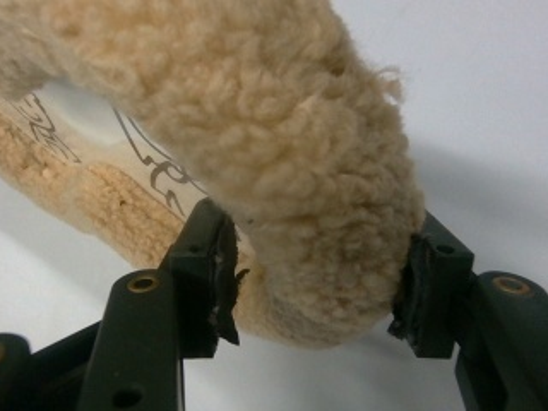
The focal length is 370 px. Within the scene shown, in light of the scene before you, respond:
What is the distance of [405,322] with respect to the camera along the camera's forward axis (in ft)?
0.27

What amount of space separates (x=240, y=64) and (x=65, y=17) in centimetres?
2.9

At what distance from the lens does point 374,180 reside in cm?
7.0

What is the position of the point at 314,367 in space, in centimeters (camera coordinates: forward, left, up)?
(13.6, -1.5, -5.9)

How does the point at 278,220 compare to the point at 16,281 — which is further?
the point at 16,281

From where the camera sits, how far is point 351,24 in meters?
0.20

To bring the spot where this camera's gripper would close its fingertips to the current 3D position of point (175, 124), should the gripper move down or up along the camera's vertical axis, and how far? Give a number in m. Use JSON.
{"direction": "up", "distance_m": 0.020}

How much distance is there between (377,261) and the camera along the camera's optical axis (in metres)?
0.08

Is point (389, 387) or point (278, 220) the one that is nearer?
point (278, 220)

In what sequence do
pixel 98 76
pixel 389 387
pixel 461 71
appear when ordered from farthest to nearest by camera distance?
pixel 461 71 > pixel 389 387 > pixel 98 76

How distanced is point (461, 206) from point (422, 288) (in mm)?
86

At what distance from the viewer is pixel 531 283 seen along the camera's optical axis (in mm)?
71

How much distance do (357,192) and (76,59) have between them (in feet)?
0.17

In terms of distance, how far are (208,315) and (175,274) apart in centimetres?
1.1

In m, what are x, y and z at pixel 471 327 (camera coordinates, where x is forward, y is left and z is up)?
(0.069, -0.036, -0.023)

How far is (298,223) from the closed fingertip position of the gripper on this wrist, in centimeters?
4.5

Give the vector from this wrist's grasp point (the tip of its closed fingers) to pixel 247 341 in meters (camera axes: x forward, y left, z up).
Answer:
(0.032, 0.017, -0.047)

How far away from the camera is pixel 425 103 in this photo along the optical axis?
17.2cm

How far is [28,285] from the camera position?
177 mm

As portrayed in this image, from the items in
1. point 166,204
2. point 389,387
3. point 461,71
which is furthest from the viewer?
point 461,71

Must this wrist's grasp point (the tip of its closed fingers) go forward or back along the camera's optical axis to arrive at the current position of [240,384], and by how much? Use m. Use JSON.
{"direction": "forward", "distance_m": 0.026}

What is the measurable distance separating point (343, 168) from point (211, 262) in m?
0.03

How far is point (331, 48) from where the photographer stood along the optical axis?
0.211 feet

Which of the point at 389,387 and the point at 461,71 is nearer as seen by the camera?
the point at 389,387

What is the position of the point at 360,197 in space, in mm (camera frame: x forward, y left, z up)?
(70, -16, 1)

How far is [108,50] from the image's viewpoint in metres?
0.06
